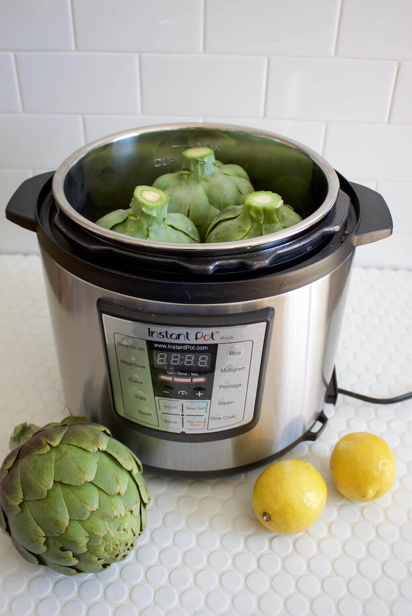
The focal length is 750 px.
The range from the camera to the raw green artichoke at (150, 219) is 24.4 in.
The estimate for the length of the stainless steel pot body is 9.0 in.
A gripper closing on the yellow lemon at (289, 496) needs an opening of about 2.5 in.
The camera is separated from the inner stainless steel pot by 30.1 in.
